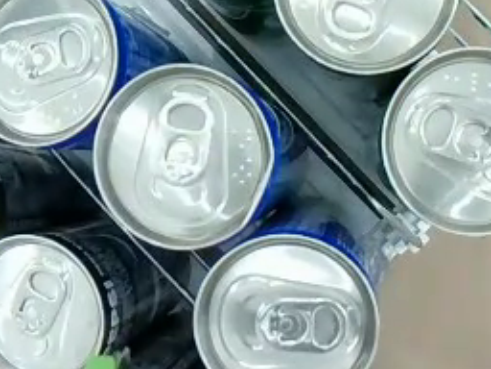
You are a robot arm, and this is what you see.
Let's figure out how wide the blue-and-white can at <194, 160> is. From the image, the width of the blue-and-white can at <194, 160> is estimated at 2.1 inches.
